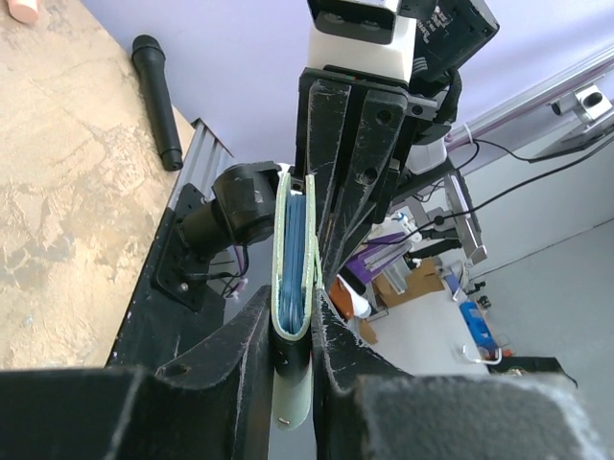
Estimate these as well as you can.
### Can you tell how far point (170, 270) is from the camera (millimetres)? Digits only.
426

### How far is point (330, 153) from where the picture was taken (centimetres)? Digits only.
21.0

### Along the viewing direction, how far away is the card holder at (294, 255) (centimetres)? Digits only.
13.0

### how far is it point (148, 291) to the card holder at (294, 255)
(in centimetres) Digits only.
31.7

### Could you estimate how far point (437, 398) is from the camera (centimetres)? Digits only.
3.1

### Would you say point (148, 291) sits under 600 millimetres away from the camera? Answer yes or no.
Yes.

